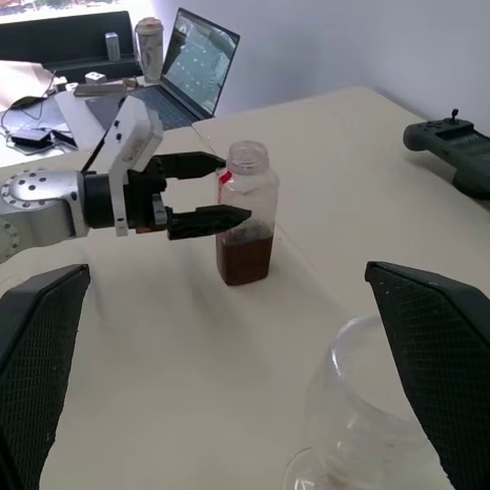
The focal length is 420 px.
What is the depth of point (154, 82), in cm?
126.5
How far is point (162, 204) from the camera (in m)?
0.376
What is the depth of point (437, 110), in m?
0.722
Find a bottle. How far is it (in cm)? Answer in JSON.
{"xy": [247, 184], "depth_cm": 40.1}
